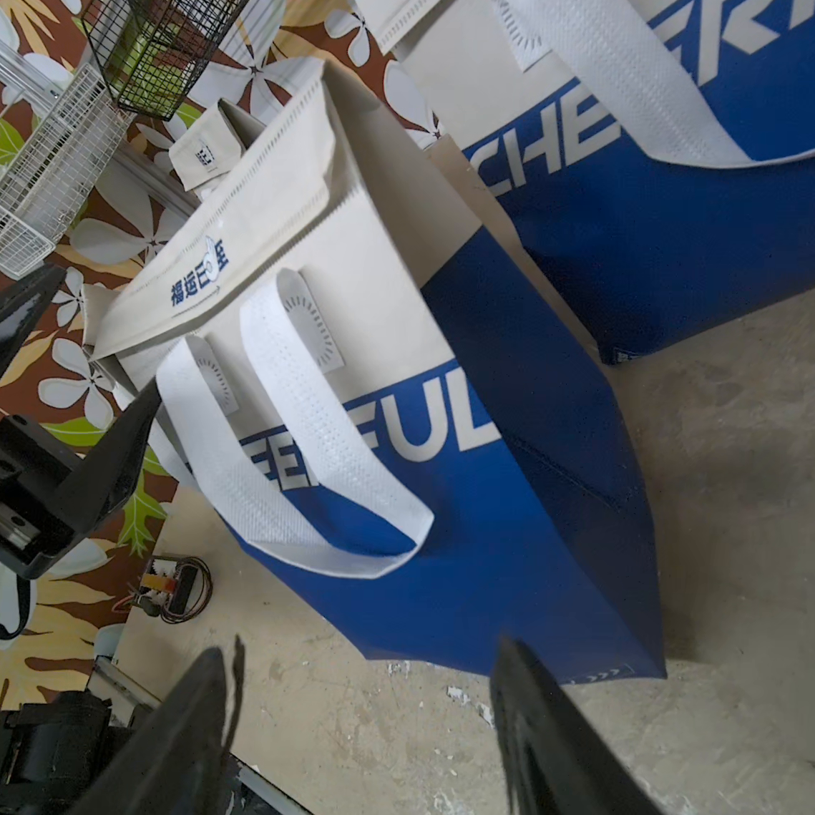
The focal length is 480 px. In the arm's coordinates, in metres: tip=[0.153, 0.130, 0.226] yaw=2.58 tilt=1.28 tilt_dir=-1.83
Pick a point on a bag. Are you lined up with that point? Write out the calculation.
Bag: at (393, 422)
Where the gripper would land if lowered straight down: (711, 764)
Offset right in the image ≈ -0.006 m
Offset up in the image ≈ 0.072 m
Image right, in the arm's axes = (cos(yaw), sin(yaw)) = (cos(2.58), sin(2.58)) = (-0.846, 0.533)
Image up, in the arm's axes = (-sin(yaw), cos(yaw)) = (-0.533, -0.846)
Move = offset right * image right + offset up * image up = -0.006 * (-0.846, 0.533) + 0.072 * (-0.533, -0.846) = (-0.033, -0.064) m
New position = tip + move = (0.153, 0.130) + (-0.033, -0.064) = (0.120, 0.066) m
Distance to move = sqrt((-0.033)^2 + (-0.064)^2) = 0.072 m
Lined up (within 0.02 m)? 0.072 >= 0.02, so no
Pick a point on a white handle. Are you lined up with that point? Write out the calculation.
White handle: at (570, 8)
Where the gripper would land if lowered straight down: (711, 764)
Offset right in the image ≈ 0.092 m (as if seen from straight overhead; perspective puts the point's pixel left of the landing spot)
Offset up in the image ≈ 0.192 m
Image right, in the arm's axes = (cos(yaw), sin(yaw)) = (cos(2.58), sin(2.58)) = (-0.846, 0.533)
Image up, in the arm's axes = (-sin(yaw), cos(yaw)) = (-0.533, -0.846)
Move = offset right * image right + offset up * image up = 0.092 * (-0.846, 0.533) + 0.192 * (-0.533, -0.846) = (-0.180, -0.113) m
New position = tip + move = (0.153, 0.130) + (-0.180, -0.113) = (-0.027, 0.017) m
Distance to move = sqrt((-0.180)^2 + (-0.113)^2) = 0.213 m
Lined up (within 0.02 m)? 0.213 >= 0.02, so no
